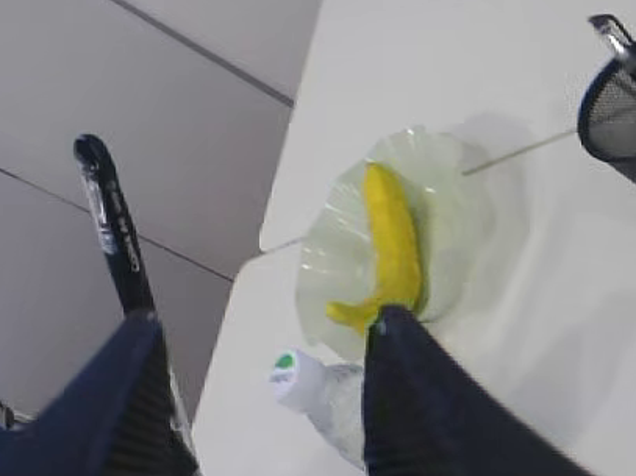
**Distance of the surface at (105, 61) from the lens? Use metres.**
Around 1.58 meters.

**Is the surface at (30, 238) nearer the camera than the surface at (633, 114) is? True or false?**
False.

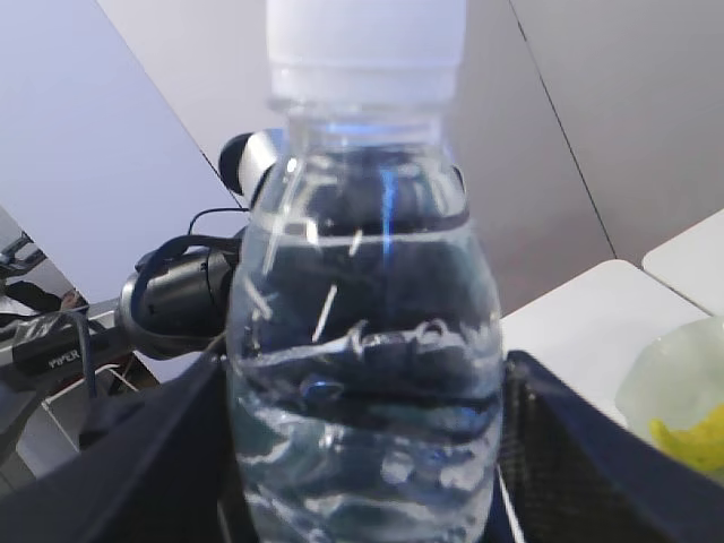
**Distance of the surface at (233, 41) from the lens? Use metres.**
Around 1.22 meters.

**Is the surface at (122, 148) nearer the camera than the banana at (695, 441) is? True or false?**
False.

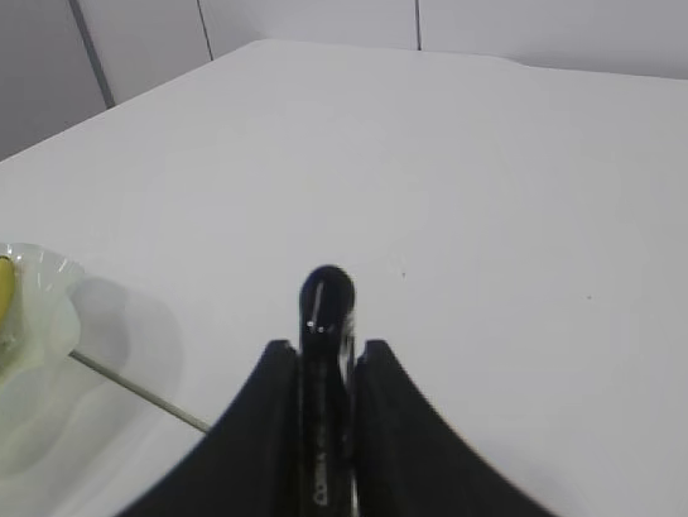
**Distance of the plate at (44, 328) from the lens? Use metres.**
Around 0.40 meters.

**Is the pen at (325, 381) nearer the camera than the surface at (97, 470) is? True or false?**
True.

